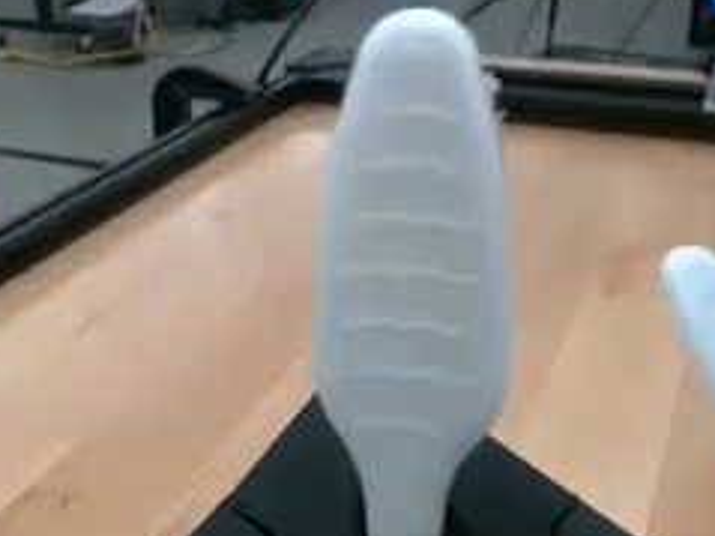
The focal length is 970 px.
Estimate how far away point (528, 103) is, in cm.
65.6
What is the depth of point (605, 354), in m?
0.38
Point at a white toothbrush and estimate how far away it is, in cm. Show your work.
Location: (414, 262)
Endpoints: (318, 389), (504, 389)
Apparent span = 504 - 318 = 186 px
True span ≈ 1.5 cm
Distance = focal length * true span / apparent span = 970 * 1.5 / 186 = 7.8 cm
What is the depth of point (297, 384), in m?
0.38
